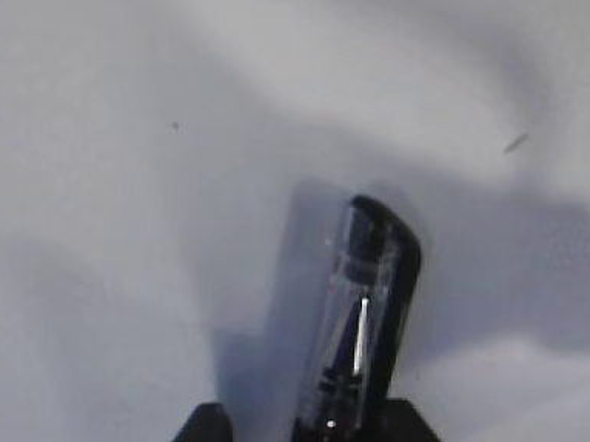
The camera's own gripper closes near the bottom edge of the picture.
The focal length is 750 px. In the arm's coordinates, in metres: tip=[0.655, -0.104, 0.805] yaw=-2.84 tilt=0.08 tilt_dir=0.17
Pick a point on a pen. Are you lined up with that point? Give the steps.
Pen: pixel (378, 256)
Going straight down, the gripper lands at: (296, 424)
Offset right in the image ~ 0.011 m
Offset up in the image ~ 0.030 m
Image right, in the arm's axes = (cos(yaw), sin(yaw)) = (cos(-2.84), sin(-2.84)) = (-0.955, -0.297)
Image up, in the arm's axes = (-sin(yaw), cos(yaw)) = (0.297, -0.955)
Move = offset right * image right + offset up * image up = 0.011 * (-0.955, -0.297) + 0.030 * (0.297, -0.955) = (-0.002, -0.032) m
Goal = tip + move = (0.655, -0.104) + (-0.002, -0.032) = (0.653, -0.136) m
Distance to move = sqrt((-0.002)**2 + (-0.032)**2) = 0.032 m
Lined up (within 0.02 m)? 0.032 >= 0.02, so no
